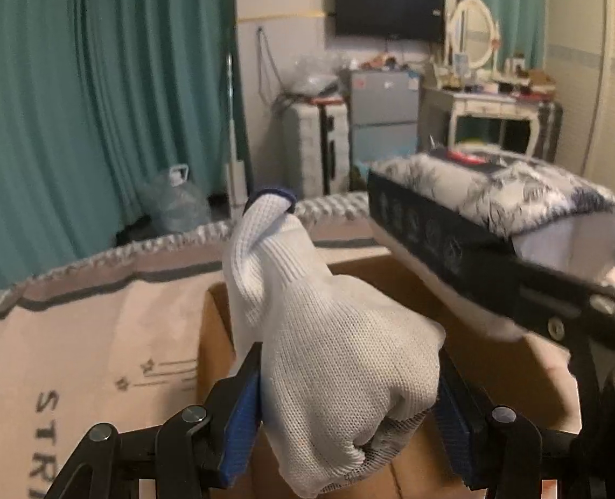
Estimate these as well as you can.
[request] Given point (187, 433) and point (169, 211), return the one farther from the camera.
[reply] point (169, 211)
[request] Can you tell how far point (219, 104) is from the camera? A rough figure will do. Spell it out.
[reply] one hundred eighty-four centimetres
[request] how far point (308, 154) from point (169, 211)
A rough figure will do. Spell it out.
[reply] seventy-five centimetres
